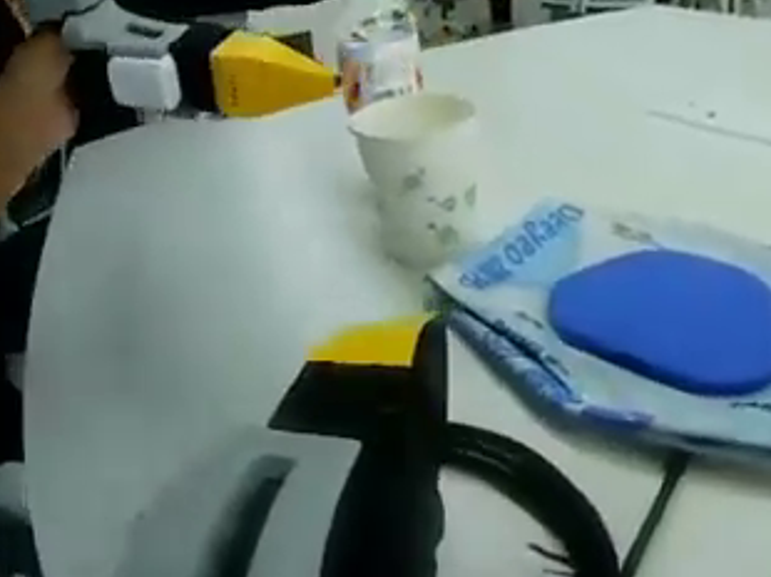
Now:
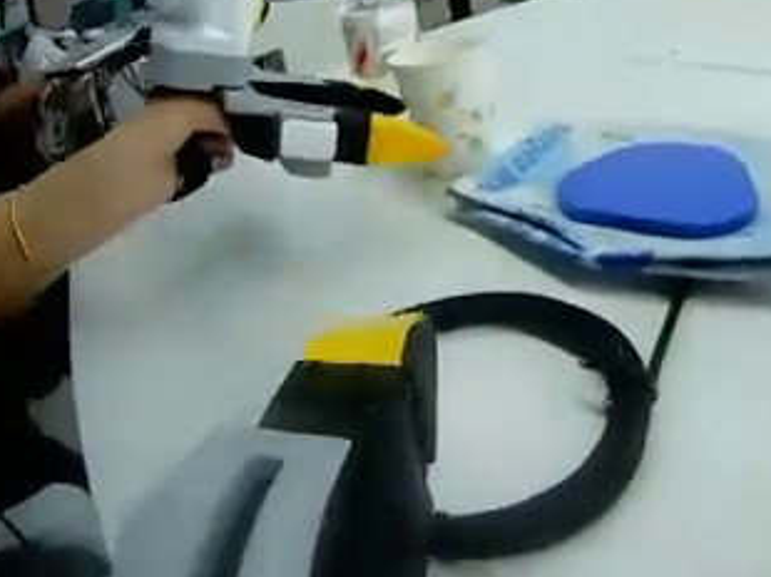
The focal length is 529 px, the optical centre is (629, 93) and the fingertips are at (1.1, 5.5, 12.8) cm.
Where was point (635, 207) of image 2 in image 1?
[640, 343]
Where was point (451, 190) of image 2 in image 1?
[429, 277]
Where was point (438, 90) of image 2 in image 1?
[403, 173]
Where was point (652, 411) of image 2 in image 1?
out of view
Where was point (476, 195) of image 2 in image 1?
[456, 290]
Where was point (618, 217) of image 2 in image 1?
[618, 353]
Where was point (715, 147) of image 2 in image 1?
[743, 270]
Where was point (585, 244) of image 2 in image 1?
[573, 387]
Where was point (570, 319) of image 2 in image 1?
[545, 481]
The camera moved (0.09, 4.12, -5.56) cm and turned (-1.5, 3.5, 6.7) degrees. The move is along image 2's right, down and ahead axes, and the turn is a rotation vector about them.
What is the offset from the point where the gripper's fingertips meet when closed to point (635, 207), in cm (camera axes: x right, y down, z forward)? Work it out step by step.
Match in image 1: (640, 343)
Lens distortion: too large to triangulate
Estimated depth ≈ 26.0 cm
Right of the camera = (x - centre x) * depth / focal length = (635 - 629) * 26.0 / 529 = 0.3 cm
Down from the camera = (y - centre y) * depth / focal length = (207 - 93) * 26.0 / 529 = 5.6 cm
Offset = (right, down, depth) - fingertips = (0.3, 5.6, 26.0) - (1.1, 5.5, 12.8) = (-0.8, 0.1, 13.2) cm
Would the fingertips close on that exact spot? no
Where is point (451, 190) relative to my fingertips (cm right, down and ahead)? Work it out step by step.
Match in image 1: (429, 277)
Lens distortion: too large to triangulate
Estimated depth ≈ 29.1 cm
Right of the camera ≈ -10.3 cm
Down from the camera ≈ 5.6 cm
Offset = (right, down, depth) - fingertips = (-10.3, 5.6, 29.1) - (1.1, 5.5, 12.8) = (-11.4, 0.1, 16.3) cm
Would the fingertips close on that exact spot? no
